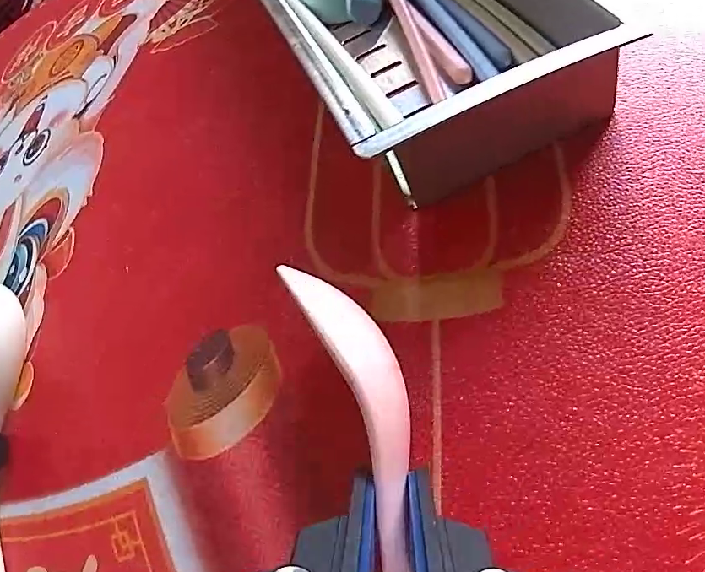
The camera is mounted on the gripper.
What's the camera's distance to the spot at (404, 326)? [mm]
about 154mm

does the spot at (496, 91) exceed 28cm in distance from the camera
no

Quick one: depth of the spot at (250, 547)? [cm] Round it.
about 14cm

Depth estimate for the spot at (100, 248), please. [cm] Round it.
about 22cm

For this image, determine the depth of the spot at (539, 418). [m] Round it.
about 0.13m

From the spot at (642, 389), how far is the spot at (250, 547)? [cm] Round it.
about 12cm

